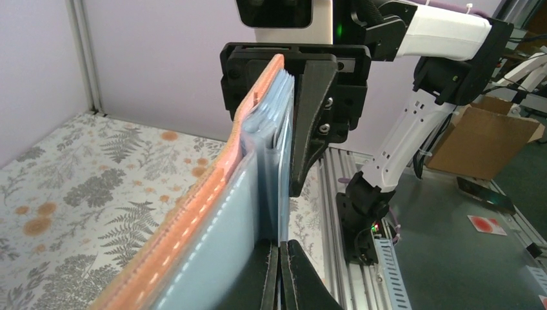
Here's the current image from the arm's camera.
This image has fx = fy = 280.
depth from camera for pixel x=257, y=117
In mm, please. About 97 mm
For pixel x=219, y=33 and pixel x=494, y=36, which is farther from the camera? Pixel x=219, y=33
depth from camera for pixel x=178, y=75
In mm, please. About 794 mm
How far does pixel x=473, y=282 lie from the point of view of this shot? In mm, please. About 590 mm
How far away from the viewer does pixel x=441, y=34 sit? In mm, please. About 332 mm
Check whether the distance from the camera to pixel x=335, y=272 is below 280 mm. Return a boolean. False
Pixel x=335, y=272 is how far from pixel x=178, y=75? In mm, please. About 651 mm
How far would I have to move to get from pixel x=494, y=36 to pixel x=219, y=33 in a straight line? In mm, please. About 583 mm
